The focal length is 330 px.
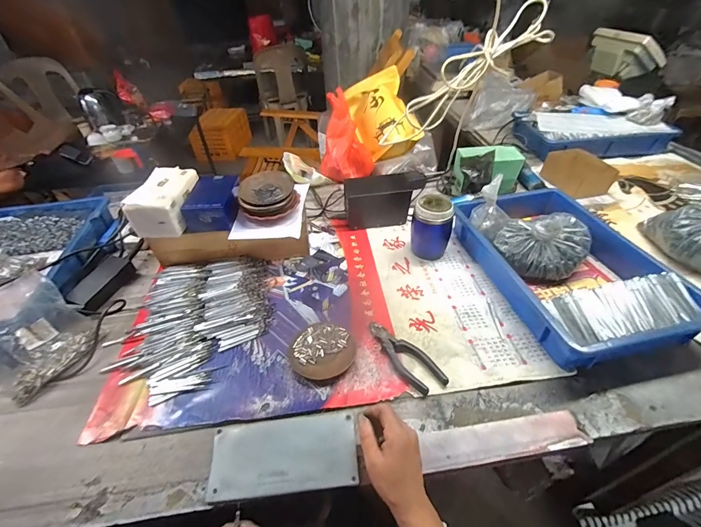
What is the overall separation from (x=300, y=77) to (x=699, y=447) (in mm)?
2535

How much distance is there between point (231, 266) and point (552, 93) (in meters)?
1.39

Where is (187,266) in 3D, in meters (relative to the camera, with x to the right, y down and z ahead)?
(-0.359, 0.006, 0.729)

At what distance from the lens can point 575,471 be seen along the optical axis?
87.7 centimetres

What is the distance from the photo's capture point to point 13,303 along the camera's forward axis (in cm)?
56.1

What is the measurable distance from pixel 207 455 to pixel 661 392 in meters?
0.68

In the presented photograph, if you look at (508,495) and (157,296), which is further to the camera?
(508,495)

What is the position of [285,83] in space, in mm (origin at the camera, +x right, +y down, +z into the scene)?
(-433, -1208, 2211)

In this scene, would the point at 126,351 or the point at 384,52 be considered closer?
the point at 126,351

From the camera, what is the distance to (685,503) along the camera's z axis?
0.84 m

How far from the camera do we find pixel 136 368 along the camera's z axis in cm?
56.3

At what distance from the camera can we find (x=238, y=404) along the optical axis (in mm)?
517

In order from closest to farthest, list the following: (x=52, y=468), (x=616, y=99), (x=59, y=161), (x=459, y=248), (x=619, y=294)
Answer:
(x=52, y=468) < (x=619, y=294) < (x=459, y=248) < (x=616, y=99) < (x=59, y=161)

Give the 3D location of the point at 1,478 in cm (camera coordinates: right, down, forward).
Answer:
(-47.6, 29.3, 45.0)

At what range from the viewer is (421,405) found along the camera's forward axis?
19.96 inches

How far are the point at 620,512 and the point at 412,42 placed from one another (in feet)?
6.77

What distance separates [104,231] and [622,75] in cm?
177.8

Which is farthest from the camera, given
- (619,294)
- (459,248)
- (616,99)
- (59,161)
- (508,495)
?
(59,161)

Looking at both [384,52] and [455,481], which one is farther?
[384,52]

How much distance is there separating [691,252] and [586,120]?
581 millimetres

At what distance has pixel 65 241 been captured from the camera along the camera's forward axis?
2.607ft

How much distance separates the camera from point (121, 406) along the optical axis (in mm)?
521

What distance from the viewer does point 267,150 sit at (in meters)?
1.54
